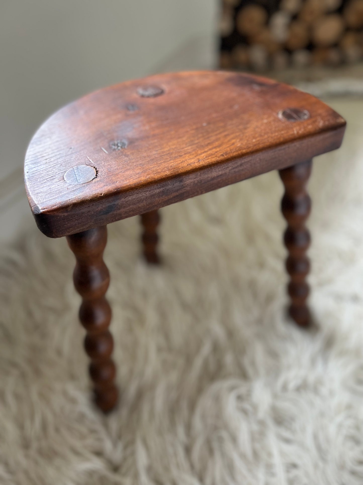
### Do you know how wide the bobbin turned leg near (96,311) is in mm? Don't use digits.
thirty millimetres

